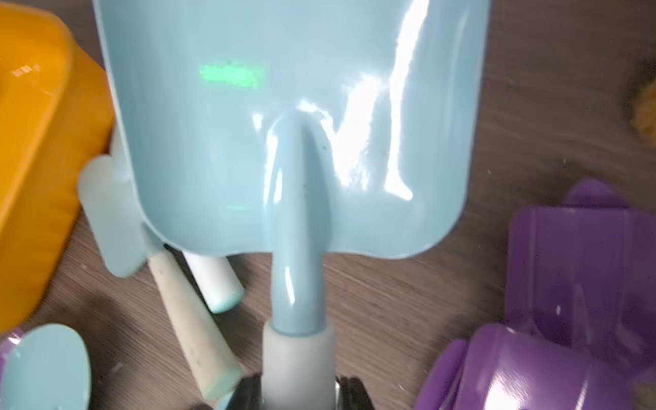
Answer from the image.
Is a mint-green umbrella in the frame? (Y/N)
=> N
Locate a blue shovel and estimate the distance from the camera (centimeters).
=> column 286, row 77, 9.4 centimeters
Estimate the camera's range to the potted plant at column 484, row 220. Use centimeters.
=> not visible
